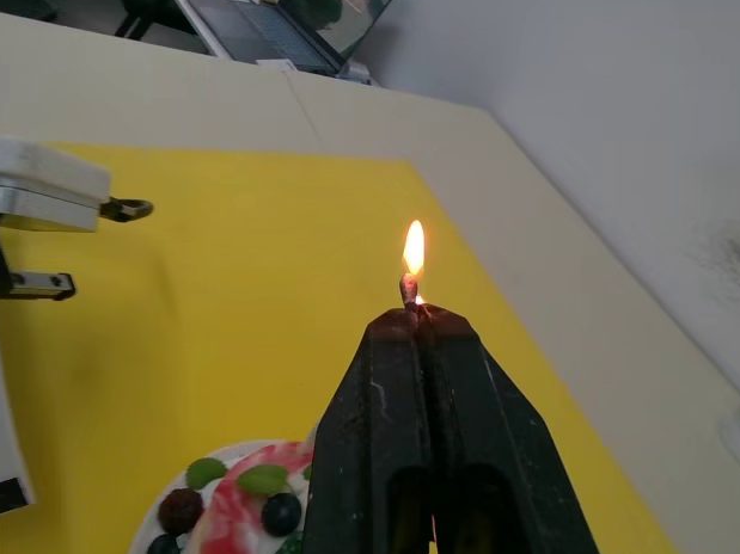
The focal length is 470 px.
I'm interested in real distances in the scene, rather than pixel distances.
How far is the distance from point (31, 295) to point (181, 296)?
0.347 feet

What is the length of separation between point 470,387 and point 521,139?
83.7 cm

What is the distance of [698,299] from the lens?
590 mm

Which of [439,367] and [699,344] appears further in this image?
[699,344]

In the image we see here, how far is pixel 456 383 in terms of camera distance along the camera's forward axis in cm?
6.9

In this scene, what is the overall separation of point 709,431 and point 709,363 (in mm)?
117

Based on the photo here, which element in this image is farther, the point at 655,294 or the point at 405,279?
the point at 655,294

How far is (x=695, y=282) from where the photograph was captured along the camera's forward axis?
0.593 metres

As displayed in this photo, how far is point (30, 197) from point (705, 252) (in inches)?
26.93

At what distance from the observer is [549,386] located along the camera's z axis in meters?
0.399

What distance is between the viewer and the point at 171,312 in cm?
31.0

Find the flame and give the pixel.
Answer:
[414, 248]

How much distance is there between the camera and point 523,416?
66 millimetres

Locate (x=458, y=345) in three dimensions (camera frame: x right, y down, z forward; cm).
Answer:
(1.4, 1.1, 7.6)

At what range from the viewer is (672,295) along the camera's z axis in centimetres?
61.7

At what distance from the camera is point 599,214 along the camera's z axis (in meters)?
0.704

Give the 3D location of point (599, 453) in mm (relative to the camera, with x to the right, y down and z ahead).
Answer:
(183, 140, 369)

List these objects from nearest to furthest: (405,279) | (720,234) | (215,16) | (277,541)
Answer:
1. (405,279)
2. (277,541)
3. (720,234)
4. (215,16)
